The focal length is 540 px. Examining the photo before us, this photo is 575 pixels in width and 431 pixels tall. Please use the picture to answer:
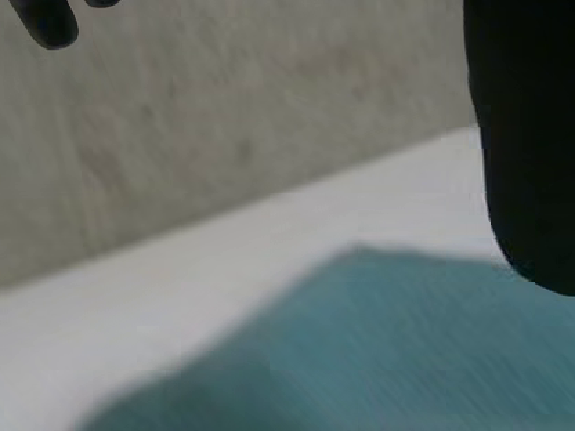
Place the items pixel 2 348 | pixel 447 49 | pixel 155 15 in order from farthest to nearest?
pixel 447 49 > pixel 155 15 > pixel 2 348

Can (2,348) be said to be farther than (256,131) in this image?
No

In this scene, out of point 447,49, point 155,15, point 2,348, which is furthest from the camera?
point 447,49

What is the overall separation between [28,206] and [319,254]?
0.322 m

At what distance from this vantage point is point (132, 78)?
61.7 centimetres

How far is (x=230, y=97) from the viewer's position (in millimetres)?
685

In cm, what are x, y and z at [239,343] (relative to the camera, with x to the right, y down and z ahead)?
(-3.5, 9.2, 40.0)

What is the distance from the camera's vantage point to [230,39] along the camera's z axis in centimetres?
67.2

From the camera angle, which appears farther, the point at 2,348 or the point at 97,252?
the point at 97,252

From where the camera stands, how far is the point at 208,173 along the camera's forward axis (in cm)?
68.6

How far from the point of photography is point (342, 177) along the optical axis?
2.504 ft

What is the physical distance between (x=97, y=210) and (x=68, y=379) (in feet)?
0.890

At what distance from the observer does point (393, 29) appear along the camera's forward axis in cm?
80.7

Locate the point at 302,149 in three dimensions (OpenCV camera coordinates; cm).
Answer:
(2.0, -9.2, 75.4)

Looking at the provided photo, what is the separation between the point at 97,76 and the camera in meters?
0.596

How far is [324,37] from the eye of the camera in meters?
0.746

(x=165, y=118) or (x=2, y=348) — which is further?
(x=165, y=118)

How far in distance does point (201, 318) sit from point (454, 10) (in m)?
0.686

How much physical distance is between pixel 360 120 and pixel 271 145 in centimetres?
15.4

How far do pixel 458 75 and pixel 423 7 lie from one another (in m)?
0.131

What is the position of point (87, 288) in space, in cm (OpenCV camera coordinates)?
(-20.2, 7.3, 54.9)

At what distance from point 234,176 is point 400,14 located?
1.201 feet

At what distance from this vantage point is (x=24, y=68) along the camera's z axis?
555 mm
